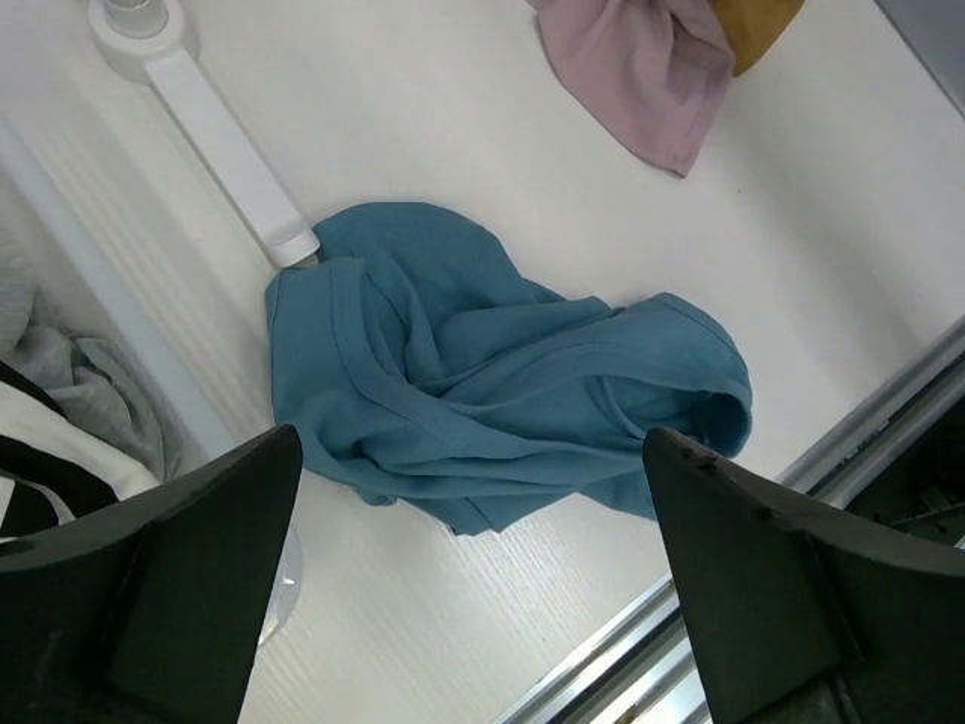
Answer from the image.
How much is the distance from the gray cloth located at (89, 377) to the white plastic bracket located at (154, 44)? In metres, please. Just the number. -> 0.223
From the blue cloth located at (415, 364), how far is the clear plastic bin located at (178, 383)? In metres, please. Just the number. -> 0.140
